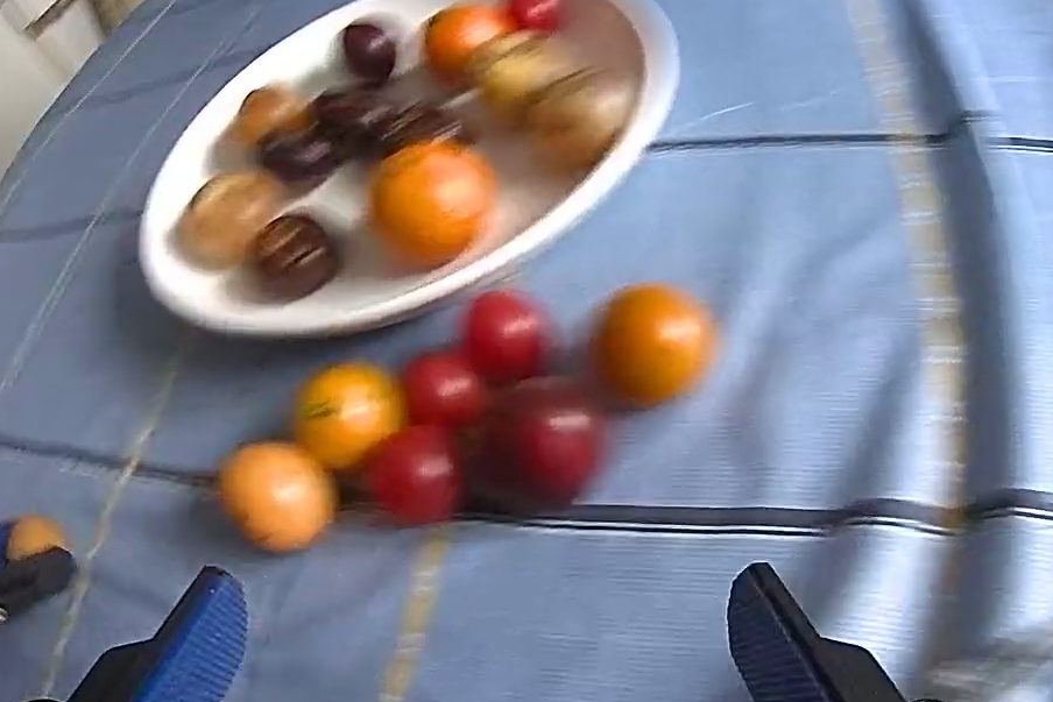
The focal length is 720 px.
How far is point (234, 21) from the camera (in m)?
0.536
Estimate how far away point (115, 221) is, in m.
0.408
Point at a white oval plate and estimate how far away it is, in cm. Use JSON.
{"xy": [612, 28], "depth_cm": 30.1}
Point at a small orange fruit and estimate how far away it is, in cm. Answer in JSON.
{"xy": [430, 191], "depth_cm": 24.5}
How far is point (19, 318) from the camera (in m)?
0.392
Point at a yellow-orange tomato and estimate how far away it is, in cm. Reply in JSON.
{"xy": [657, 339], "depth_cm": 20.1}
